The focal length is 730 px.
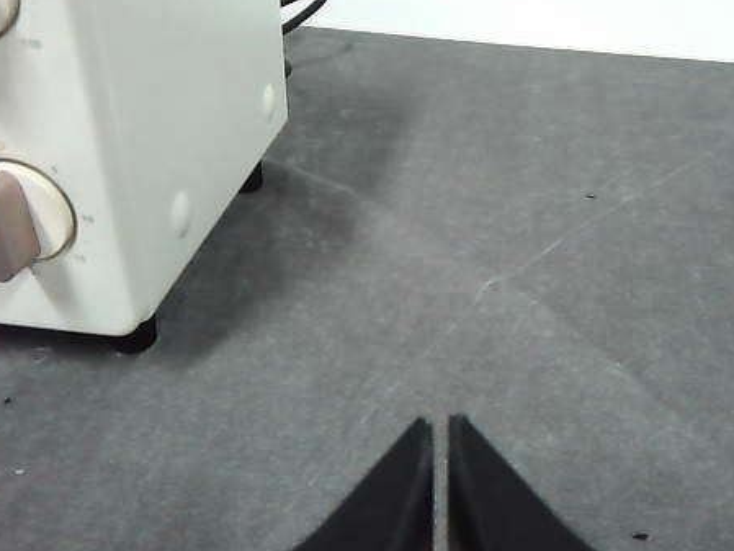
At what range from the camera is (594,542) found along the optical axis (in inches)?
9.35

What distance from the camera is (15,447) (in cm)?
27.4

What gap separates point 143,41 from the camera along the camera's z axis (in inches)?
10.01

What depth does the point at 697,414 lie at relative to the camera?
0.933ft

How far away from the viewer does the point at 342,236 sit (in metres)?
0.39

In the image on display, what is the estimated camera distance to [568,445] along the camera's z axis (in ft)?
0.89

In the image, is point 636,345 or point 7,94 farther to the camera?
point 636,345

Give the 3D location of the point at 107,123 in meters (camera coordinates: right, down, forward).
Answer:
(-0.081, -0.048, 0.239)

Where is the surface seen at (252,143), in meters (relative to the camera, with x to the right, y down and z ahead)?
(-0.058, -0.067, 0.379)

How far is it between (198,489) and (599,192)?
0.29m

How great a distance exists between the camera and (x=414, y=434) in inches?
4.44

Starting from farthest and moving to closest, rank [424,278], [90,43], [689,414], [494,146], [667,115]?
[667,115]
[494,146]
[424,278]
[689,414]
[90,43]

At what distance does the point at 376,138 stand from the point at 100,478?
300 millimetres

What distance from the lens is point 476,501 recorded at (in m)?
0.09

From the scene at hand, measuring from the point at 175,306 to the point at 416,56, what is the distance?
38.4 cm

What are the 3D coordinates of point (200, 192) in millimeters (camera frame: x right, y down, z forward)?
(-70, -35, 319)

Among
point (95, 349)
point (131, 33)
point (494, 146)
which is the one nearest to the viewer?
point (131, 33)

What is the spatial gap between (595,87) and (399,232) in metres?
0.28

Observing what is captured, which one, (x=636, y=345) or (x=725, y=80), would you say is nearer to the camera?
(x=636, y=345)

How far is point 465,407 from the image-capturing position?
28.8cm

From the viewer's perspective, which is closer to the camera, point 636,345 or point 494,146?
point 636,345

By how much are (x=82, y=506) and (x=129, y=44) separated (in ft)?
0.49

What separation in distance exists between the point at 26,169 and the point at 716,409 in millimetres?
266
